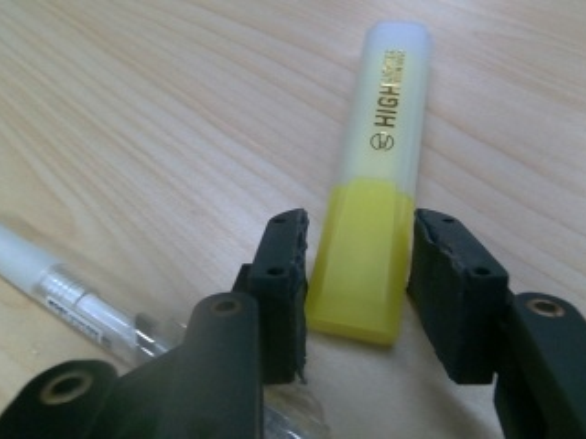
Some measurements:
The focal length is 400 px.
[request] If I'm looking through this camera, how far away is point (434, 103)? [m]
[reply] ~0.145 m
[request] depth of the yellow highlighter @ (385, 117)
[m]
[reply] ~0.124 m
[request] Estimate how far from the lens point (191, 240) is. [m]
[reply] ~0.127 m
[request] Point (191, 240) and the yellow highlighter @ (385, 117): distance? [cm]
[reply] ~7.2 cm
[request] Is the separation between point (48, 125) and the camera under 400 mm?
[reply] yes
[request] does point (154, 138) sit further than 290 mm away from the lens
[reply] no
